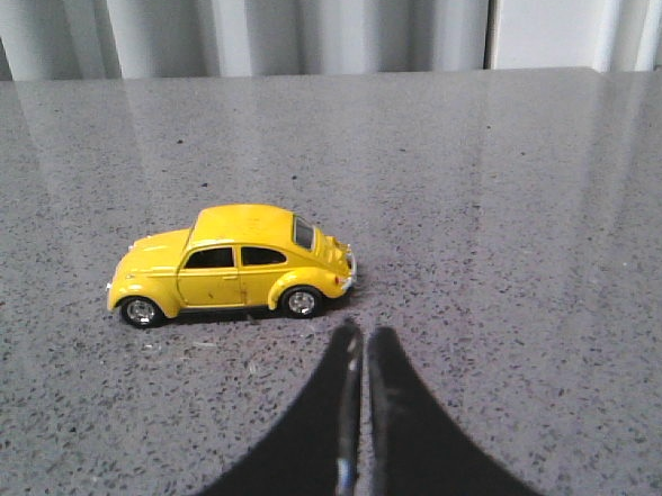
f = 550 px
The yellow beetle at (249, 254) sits 128 mm from the gripper's fingertips.
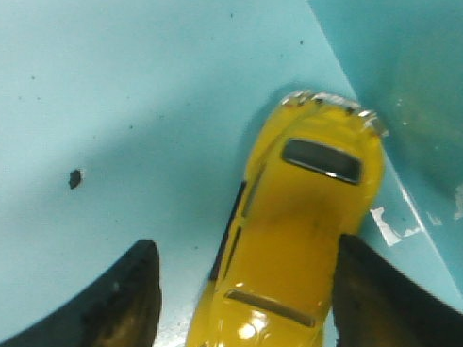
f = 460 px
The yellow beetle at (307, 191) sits 42 mm from the gripper's fingertips.
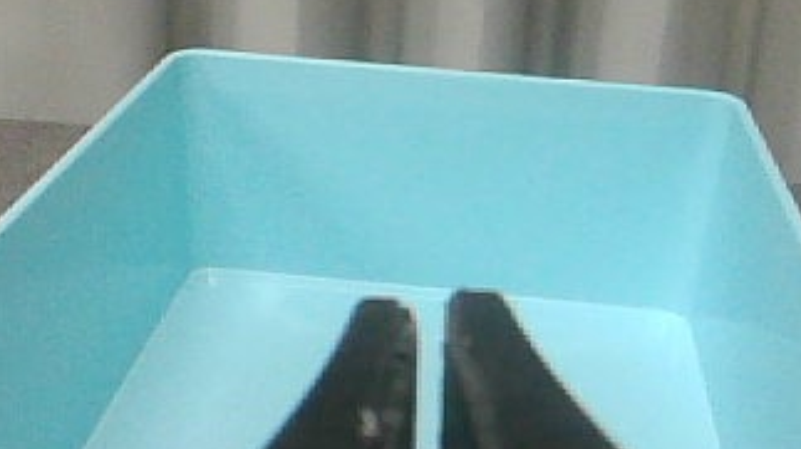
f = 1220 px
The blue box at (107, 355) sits 341 mm from the gripper's fingertips.
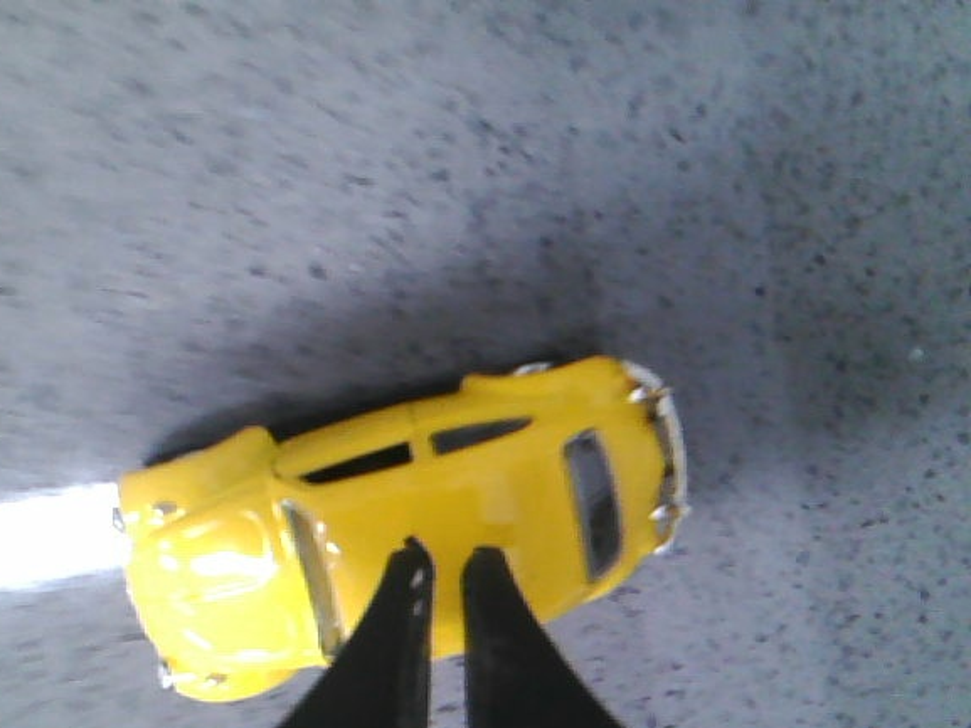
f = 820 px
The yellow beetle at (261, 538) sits 36 mm from the gripper's fingertips.
